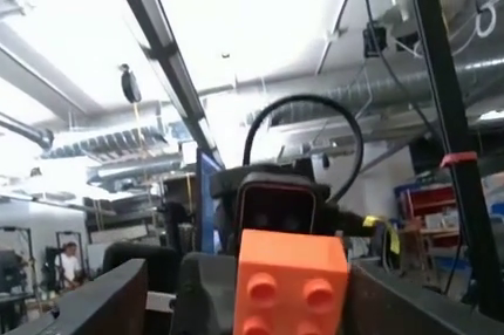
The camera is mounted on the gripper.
Q: How much must you move, and which ways, to put your fingers on the brick?
A: The fingertips will meet the brick after a gripper-frame move of 12 millimeters right, 15 millimeters down and 2 millimeters forward.
